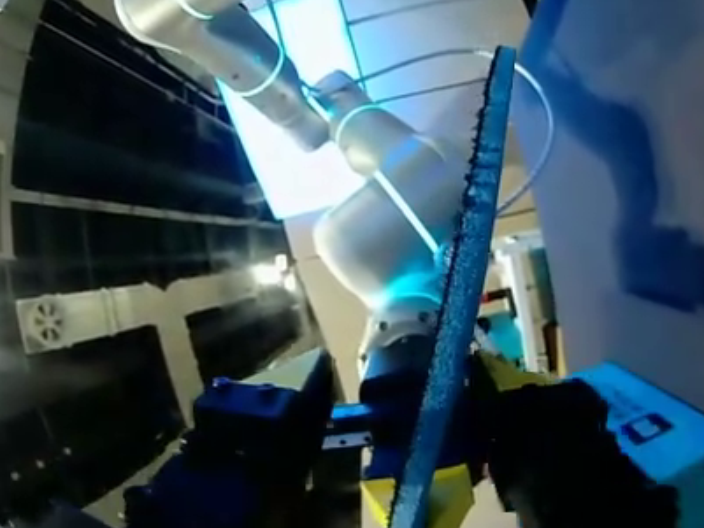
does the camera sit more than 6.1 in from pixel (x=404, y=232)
yes

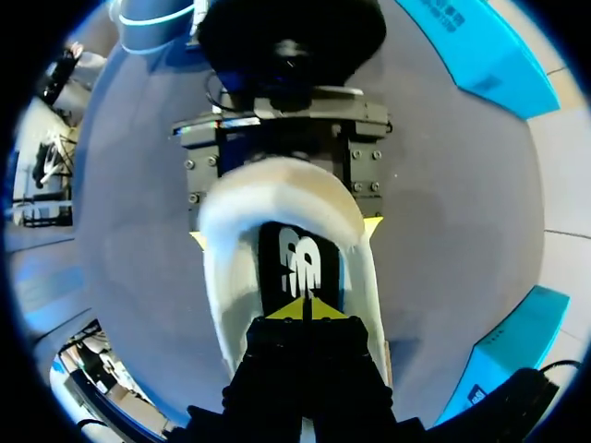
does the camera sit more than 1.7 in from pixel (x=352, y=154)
yes

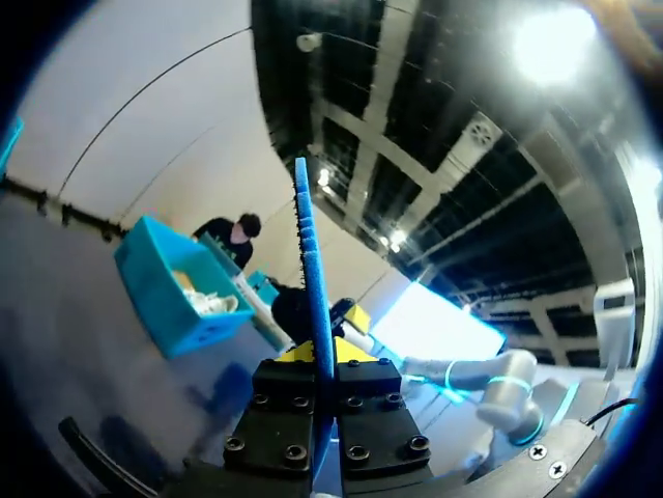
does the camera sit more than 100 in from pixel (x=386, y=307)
no

